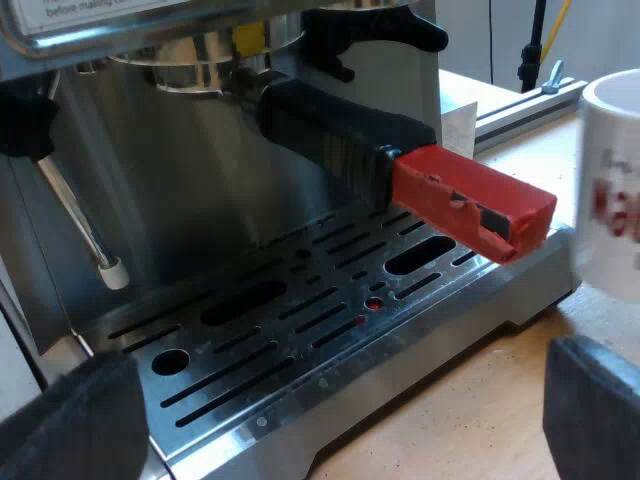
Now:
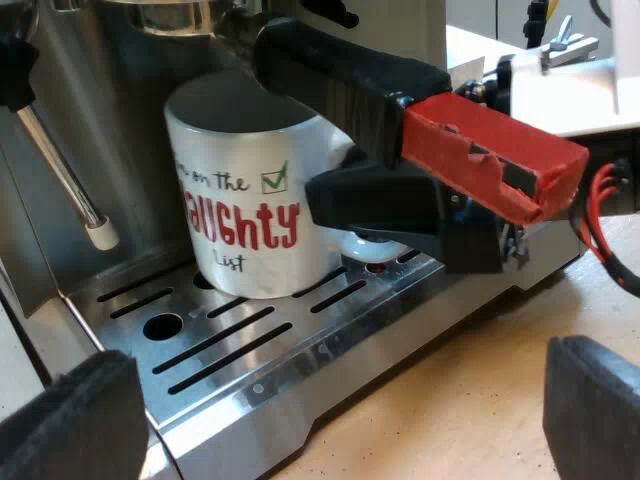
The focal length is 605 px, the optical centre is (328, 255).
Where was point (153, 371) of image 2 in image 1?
[161, 405]
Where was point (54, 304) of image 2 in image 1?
[67, 342]
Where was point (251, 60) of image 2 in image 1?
[255, 116]
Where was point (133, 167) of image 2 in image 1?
[144, 211]
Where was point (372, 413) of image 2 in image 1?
[372, 446]
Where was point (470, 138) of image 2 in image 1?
[451, 186]
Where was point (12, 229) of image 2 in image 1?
[29, 270]
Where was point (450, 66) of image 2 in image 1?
[445, 111]
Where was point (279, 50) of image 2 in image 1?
[280, 106]
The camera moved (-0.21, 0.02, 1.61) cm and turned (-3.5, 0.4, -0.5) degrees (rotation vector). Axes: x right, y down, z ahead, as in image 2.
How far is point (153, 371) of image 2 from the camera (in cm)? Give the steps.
Match in image 1: (161, 405)
Lens distortion: small
With the camera's turn undone = (161, 405) rotated by (3.5, -0.4, 0.5) degrees = (158, 365)
Disparity in y = 365 − 371 = -6 px, too small to triangulate
Depth by eye ≈ 28.3 cm
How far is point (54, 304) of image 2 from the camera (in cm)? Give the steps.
Match in image 1: (67, 342)
Lens distortion: small
With the camera's turn undone = (67, 342) rotated by (3.5, -0.4, 0.5) degrees = (63, 302)
Disparity in x = 63 − 54 = 9 px, too small to triangulate
Depth by eye ≈ 32.2 cm
